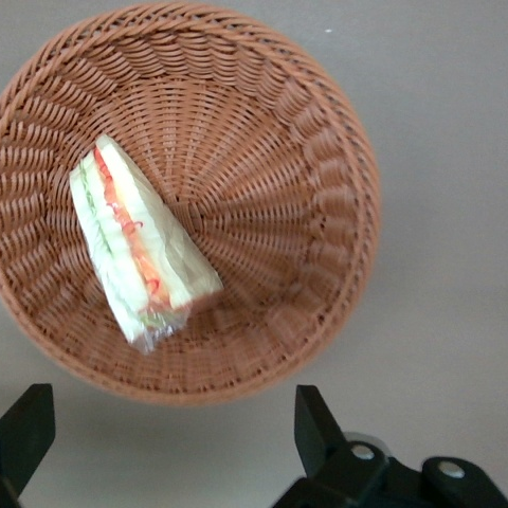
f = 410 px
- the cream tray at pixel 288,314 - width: no cream tray in view
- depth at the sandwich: 249 mm
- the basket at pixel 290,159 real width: 286 mm
